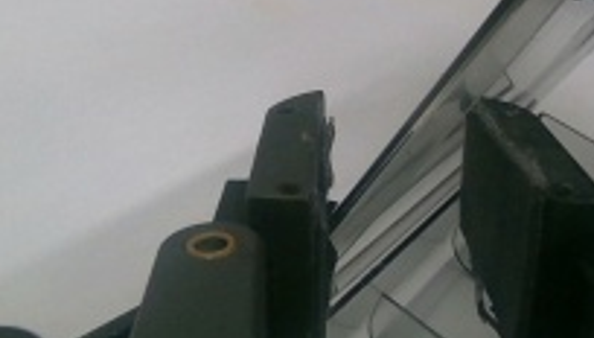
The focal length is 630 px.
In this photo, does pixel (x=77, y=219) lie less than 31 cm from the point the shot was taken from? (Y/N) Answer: Y
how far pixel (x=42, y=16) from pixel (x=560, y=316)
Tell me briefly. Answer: The distance separating pixel (x=42, y=16) and pixel (x=560, y=316) is roughly 29.7 cm.
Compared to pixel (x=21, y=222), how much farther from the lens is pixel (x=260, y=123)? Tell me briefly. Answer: The camera's distance to pixel (x=260, y=123) is greater than its distance to pixel (x=21, y=222) by 7.2 cm.
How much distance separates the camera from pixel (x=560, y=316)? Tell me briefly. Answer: The estimated depth of pixel (x=560, y=316) from the camera is 7.2 cm.
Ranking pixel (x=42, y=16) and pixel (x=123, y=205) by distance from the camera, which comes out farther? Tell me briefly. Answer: Out of pixel (x=42, y=16) and pixel (x=123, y=205), the one further from the camera is pixel (x=42, y=16).
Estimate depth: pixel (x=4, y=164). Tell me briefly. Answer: Measured from the camera, pixel (x=4, y=164) is 23.1 cm away.
